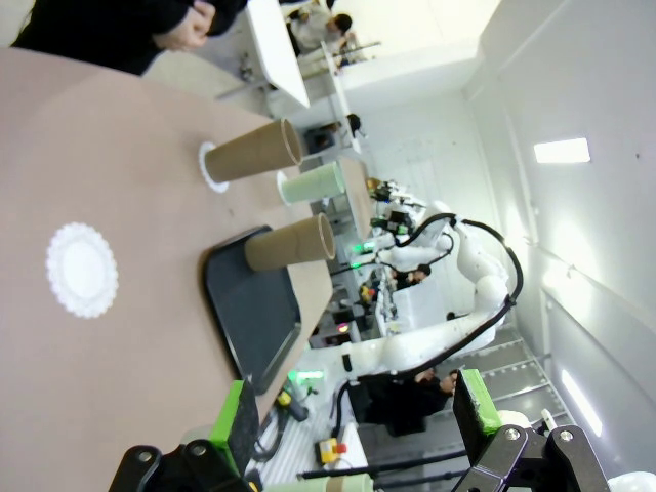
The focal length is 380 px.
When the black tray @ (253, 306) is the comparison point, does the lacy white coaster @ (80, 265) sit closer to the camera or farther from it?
closer
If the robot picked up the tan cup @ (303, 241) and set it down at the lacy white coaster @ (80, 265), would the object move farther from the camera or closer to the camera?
closer
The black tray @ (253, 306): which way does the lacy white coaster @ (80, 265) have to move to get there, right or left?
right
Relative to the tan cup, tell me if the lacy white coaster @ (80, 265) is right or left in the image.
left
